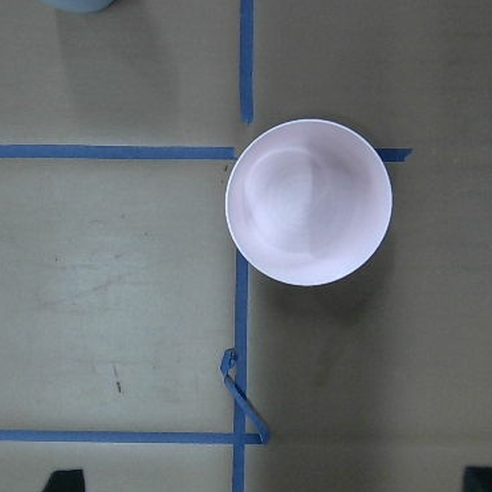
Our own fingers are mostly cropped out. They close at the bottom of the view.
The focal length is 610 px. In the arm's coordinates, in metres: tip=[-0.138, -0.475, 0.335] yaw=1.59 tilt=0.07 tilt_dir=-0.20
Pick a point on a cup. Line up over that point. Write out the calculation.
Cup: pixel (309, 199)
Where the gripper would land: (252, 265)
Error right in the picture ≈ 0.047 m
Error up in the picture ≈ 0.044 m
Picture right, in the arm's axes = (cos(yaw), sin(yaw)) = (cos(1.59), sin(1.59)) = (-0.019, 1.000)
Picture up, in the arm's axes = (-sin(yaw), cos(yaw)) = (-1.000, -0.019)
Move = error right × picture right + error up × picture up = 0.047 × (-0.019, 1.000) + 0.044 × (-1.000, -0.019) = (-0.045, 0.046) m
Goal = tip + move = (-0.138, -0.475) + (-0.045, 0.046) = (-0.183, -0.429) m
Distance to move = √((-0.045)² + 0.046²) = 0.064 m
Lined up before the move (within 0.02 m)? 0.064 ≥ 0.02, so no
